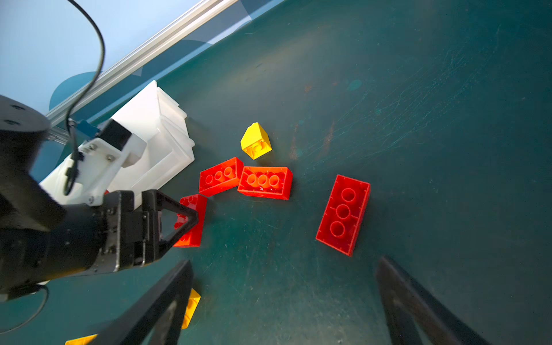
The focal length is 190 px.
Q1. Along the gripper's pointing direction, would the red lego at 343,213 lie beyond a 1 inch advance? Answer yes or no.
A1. Yes.

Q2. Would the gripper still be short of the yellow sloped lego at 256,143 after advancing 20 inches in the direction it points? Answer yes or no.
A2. No.

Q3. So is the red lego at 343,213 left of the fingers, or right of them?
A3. Right.

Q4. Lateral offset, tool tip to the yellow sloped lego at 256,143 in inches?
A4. Left: 1 inch.

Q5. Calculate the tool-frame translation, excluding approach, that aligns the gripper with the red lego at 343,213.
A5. Go 2.6 inches to the right and 1.6 inches down.

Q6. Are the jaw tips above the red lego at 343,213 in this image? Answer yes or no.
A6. No.

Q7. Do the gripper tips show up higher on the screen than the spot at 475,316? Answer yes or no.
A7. Yes.

